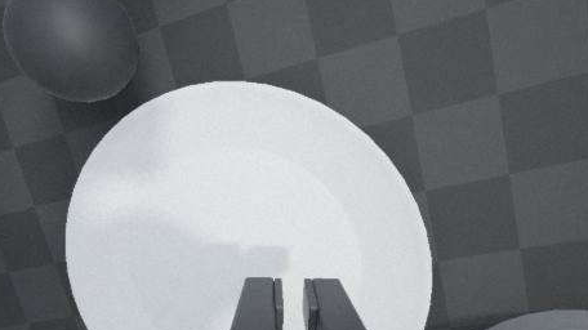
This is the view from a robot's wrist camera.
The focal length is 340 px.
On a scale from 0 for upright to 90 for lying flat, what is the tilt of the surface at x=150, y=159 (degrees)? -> 72°
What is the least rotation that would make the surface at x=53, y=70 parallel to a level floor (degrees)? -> 37°
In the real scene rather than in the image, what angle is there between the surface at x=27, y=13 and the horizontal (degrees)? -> 9°
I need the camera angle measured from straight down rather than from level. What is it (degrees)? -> 9°
